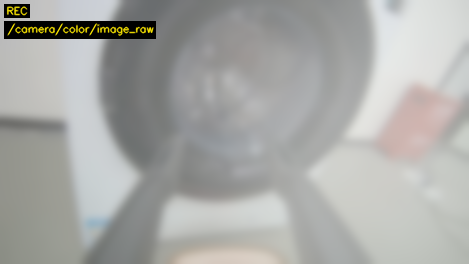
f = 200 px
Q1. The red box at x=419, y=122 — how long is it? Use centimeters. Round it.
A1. 44 cm.

